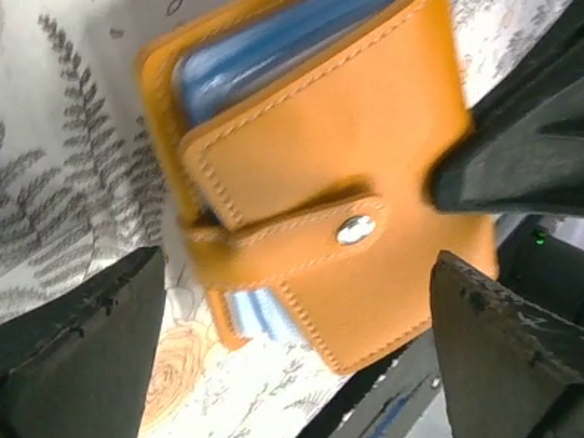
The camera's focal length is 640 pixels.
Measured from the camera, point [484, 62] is 30.2 cm away.
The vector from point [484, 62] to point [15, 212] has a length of 24.0 cm.
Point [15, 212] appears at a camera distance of 12.9 cm.
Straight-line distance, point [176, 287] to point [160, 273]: 3.9 cm.
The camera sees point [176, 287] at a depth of 18.4 cm.
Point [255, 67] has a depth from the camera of 12.9 cm.
